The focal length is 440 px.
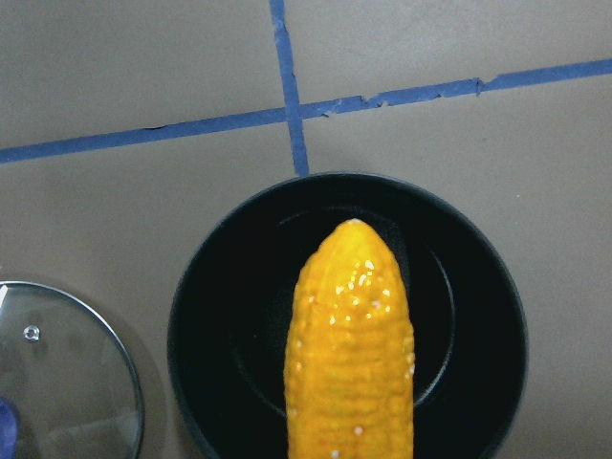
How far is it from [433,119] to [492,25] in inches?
2.94

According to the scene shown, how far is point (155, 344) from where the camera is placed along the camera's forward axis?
31.1 cm

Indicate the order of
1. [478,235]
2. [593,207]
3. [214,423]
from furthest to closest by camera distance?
[593,207]
[214,423]
[478,235]

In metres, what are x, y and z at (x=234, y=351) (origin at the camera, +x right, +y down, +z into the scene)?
(-0.050, 0.085, 0.303)

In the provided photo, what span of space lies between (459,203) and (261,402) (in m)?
0.19

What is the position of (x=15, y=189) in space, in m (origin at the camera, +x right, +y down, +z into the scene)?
(-0.208, -0.027, 0.315)

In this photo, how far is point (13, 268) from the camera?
31.6 centimetres

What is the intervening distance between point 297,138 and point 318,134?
15 millimetres

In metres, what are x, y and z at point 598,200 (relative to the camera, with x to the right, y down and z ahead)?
(0.196, -0.019, 0.297)

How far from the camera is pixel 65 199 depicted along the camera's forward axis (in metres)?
0.31

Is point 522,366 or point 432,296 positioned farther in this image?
point 432,296

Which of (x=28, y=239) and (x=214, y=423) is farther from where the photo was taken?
(x=28, y=239)

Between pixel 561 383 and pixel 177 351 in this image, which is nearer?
pixel 177 351

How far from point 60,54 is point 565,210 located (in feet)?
1.21

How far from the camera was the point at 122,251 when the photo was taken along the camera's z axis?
1.024 feet

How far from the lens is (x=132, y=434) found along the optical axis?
1.021ft

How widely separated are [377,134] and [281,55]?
86 millimetres

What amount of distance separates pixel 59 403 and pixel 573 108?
410 mm

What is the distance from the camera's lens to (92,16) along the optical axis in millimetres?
312

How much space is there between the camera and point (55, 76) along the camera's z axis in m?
0.31

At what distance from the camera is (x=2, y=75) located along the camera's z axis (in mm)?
315

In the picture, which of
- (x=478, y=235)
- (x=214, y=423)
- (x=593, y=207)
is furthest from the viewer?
(x=593, y=207)

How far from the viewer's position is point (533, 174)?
29.9 centimetres
